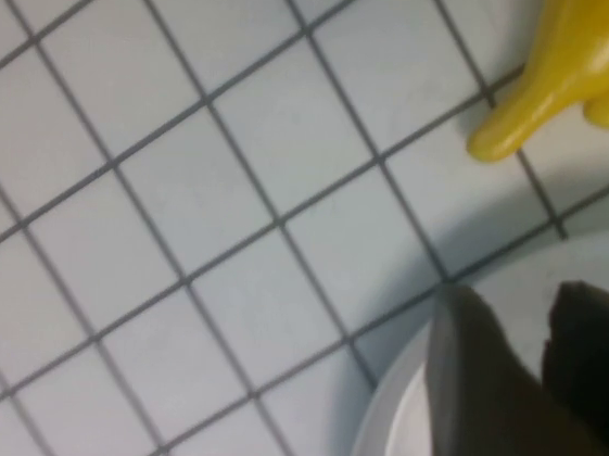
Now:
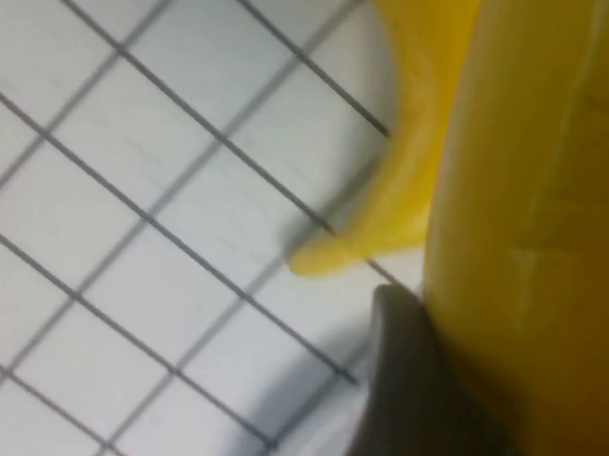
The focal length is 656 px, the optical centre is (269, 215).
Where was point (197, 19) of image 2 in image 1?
out of view
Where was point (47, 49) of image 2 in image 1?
out of view
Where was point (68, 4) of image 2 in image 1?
out of view
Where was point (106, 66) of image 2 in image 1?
out of view
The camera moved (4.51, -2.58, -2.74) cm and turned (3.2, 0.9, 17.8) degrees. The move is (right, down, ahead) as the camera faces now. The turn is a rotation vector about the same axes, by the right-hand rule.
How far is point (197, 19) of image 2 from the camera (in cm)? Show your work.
Same point in image 1: out of view, so can't triangulate
Estimated depth ≈ 22.4 cm
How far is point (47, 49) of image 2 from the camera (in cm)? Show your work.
Same point in image 1: out of view, so can't triangulate
Estimated depth ≈ 22.6 cm
